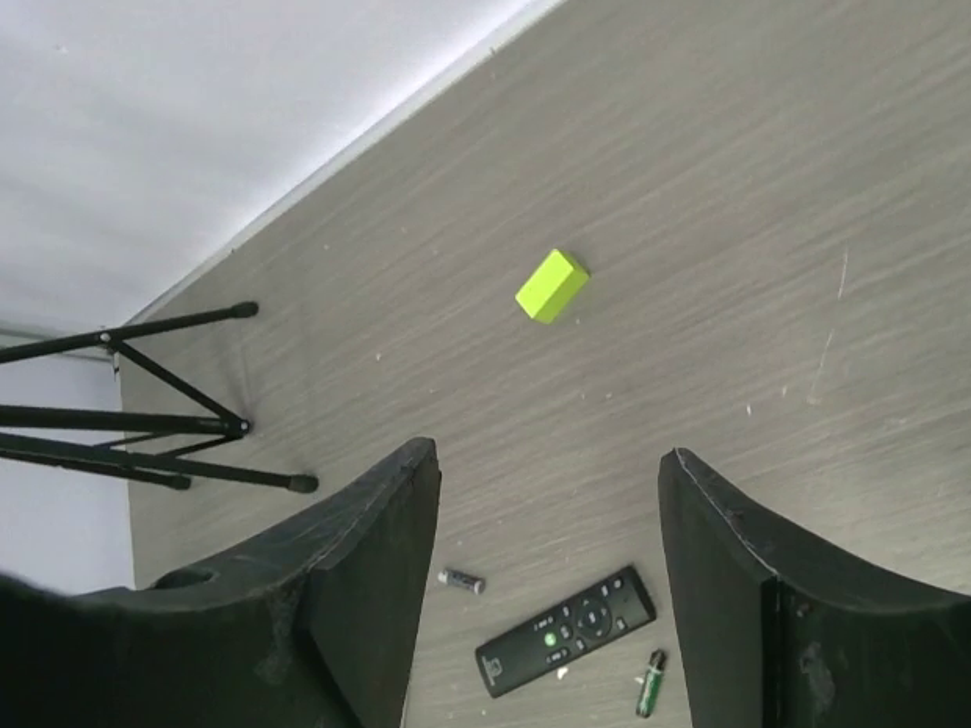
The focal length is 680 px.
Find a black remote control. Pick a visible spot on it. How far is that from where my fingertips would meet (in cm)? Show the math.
Where the fingertips would meet: at (547, 454), depth ≈ 14.9 cm
Black remote control: at (605, 611), depth ≈ 46.7 cm
Ahead = object depth - fingertip depth = 46.7 - 14.9 = 31.8 cm
Right of the fingertips ≈ 3.3 cm
Down from the fingertips ≈ 14.4 cm
Total distance = √(ahead² + right² + down²) = √(31.8² + 3.3² + 14.4²) = 35.1 cm
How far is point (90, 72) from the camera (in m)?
0.554
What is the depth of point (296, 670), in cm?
6.7
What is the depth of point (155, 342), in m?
0.858
